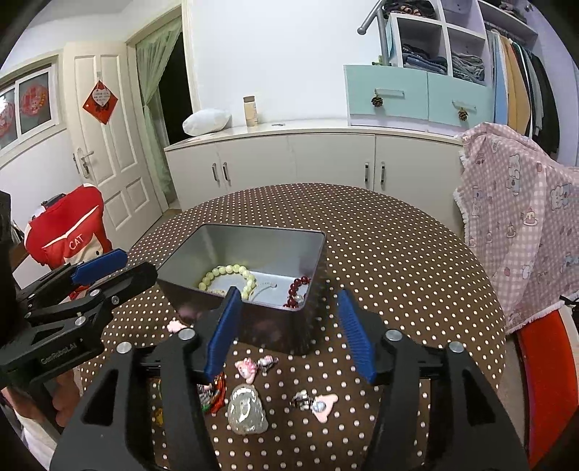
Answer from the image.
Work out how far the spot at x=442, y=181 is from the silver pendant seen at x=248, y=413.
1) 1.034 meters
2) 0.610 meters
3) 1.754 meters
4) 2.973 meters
1) 1.034 meters

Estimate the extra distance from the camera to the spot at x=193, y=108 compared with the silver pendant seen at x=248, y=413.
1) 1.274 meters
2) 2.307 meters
1) 1.274 meters

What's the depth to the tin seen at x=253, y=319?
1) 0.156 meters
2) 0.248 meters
1) 0.156 meters

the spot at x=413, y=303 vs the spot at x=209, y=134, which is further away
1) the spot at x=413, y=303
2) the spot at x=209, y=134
2) the spot at x=209, y=134

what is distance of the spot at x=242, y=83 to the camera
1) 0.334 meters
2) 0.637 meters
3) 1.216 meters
3) 1.216 meters

